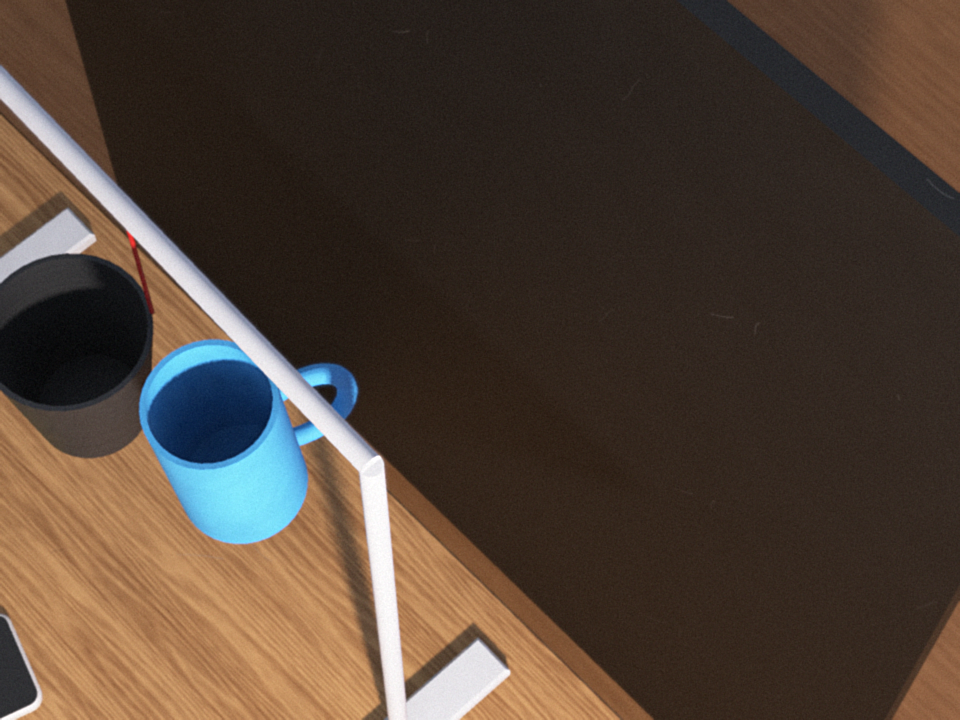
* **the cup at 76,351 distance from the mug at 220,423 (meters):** 0.15
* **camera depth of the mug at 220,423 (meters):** 1.18
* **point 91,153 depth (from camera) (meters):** 2.58
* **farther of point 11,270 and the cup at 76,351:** point 11,270
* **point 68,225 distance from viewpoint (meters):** 1.60
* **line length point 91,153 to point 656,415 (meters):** 1.05
